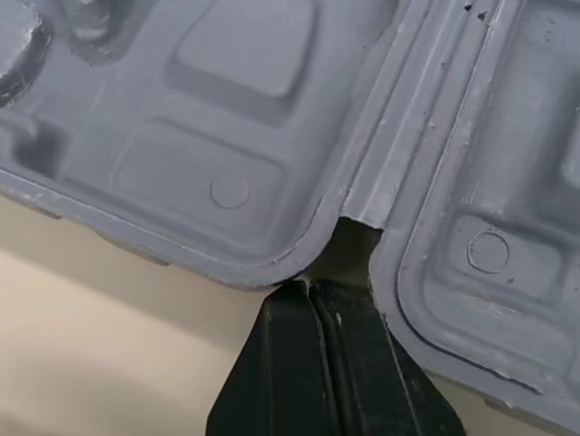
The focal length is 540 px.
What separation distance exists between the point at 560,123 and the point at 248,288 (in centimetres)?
7.3

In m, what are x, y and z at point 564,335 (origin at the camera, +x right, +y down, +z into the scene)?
(0.048, 0.021, 0.094)

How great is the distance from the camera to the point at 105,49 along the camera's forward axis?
118 millimetres

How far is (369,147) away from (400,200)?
0.011 meters

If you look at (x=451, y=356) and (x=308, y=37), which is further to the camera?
(x=308, y=37)

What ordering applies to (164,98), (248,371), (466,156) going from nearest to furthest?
(248,371) < (466,156) < (164,98)

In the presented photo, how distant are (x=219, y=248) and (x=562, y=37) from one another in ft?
0.284

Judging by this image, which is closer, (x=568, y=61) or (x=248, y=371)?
(x=248, y=371)

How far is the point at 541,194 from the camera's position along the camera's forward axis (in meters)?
0.104

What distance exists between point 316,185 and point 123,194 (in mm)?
39

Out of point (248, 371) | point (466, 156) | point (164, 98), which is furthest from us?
point (164, 98)

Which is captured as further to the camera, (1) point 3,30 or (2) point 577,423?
(1) point 3,30

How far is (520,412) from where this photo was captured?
0.262ft

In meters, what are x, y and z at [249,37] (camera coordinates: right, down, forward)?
(-0.009, -0.039, 0.118)

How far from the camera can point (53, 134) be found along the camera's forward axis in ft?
0.368

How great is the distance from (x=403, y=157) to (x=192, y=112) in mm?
47

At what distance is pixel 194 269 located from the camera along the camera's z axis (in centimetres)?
9.0

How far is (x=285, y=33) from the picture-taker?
11.9 cm

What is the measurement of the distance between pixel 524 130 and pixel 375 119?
1.45 inches

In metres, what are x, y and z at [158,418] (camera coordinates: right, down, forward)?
(-0.025, 0.039, 0.100)

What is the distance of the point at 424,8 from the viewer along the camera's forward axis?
0.103 meters

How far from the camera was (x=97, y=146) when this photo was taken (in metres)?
0.111

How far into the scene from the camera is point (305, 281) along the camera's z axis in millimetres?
94
